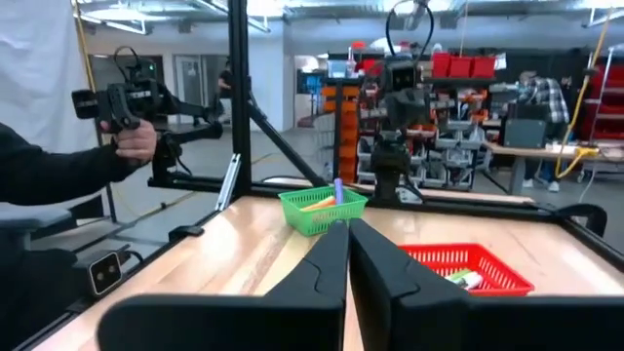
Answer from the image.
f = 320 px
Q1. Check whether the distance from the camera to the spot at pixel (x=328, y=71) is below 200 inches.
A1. Yes

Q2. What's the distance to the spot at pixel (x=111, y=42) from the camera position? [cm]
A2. 434.8

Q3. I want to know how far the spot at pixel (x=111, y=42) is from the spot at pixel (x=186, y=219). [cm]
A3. 336.7

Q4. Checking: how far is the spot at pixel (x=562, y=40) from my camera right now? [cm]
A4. 373.5

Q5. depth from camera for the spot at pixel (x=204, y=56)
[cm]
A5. 432.6

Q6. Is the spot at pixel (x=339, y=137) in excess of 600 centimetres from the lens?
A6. No

